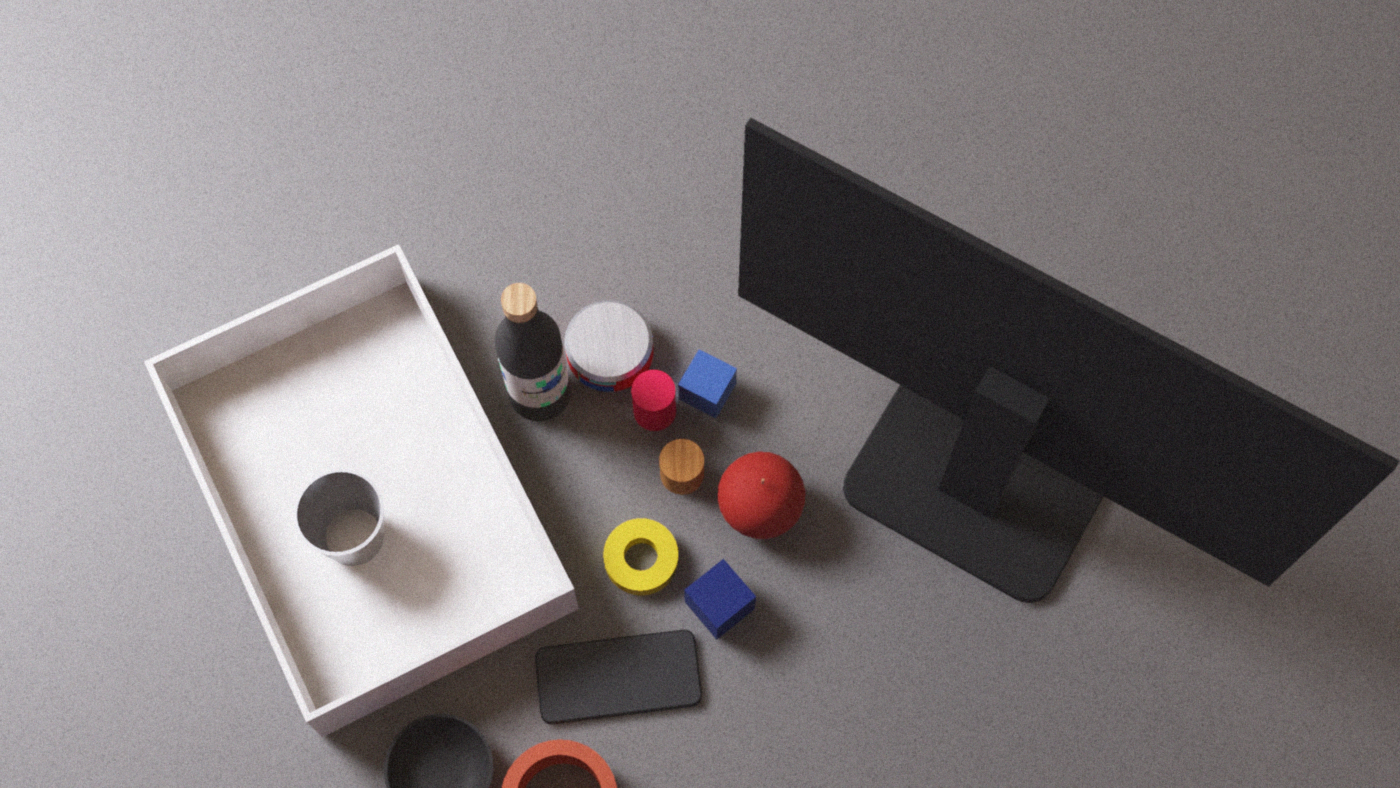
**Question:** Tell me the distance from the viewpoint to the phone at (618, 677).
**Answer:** I'd estimate 178 cm.

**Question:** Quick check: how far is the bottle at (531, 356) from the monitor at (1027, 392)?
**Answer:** roughly 44 cm

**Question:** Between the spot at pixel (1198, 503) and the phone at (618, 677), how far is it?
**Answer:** Best guess: 54 cm.

